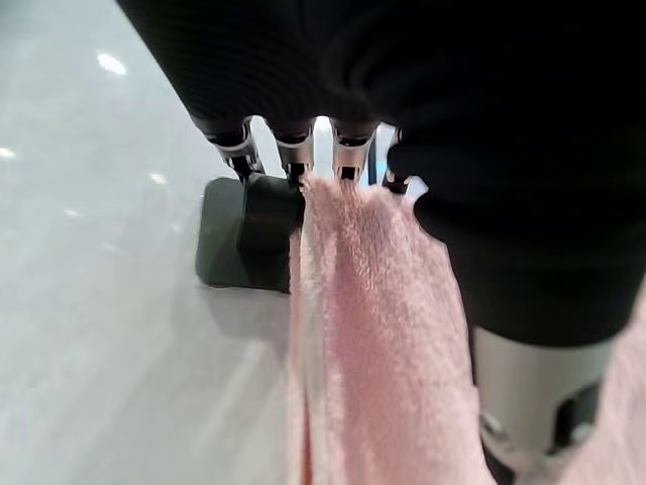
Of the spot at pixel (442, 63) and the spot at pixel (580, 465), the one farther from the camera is the spot at pixel (580, 465).
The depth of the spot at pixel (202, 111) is 9.7 cm.
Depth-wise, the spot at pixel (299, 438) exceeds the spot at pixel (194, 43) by 10.8 cm.
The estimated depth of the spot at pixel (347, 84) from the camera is 6.2 cm.
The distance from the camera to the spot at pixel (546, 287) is 5.3 cm.
